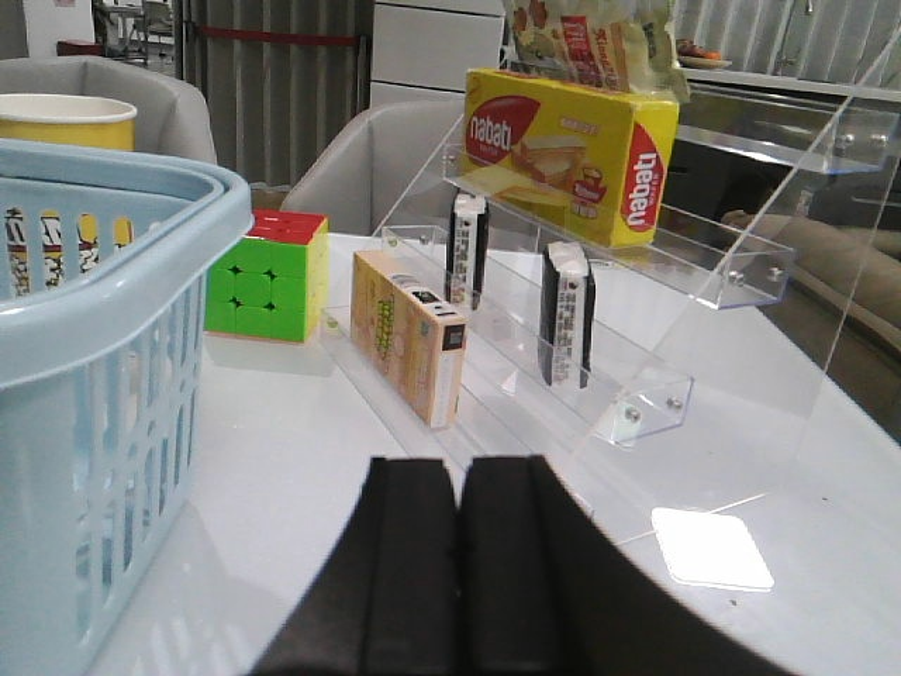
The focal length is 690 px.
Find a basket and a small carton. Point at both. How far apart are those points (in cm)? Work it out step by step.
Basket: at (117, 233), depth ≈ 37.2 cm
Small carton: at (411, 331), depth ≈ 49.2 cm
Offset in the image plane ≈ 16.0 cm
Depth offset = 49.2 − 37.2 = 12.0 cm
Total distance = √(offset in the image plane² + depth offset²) = √(16.0² + 12.0²) = 20.0 cm
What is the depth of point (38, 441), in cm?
21.1
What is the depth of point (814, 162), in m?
0.352
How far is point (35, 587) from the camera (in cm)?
24.0
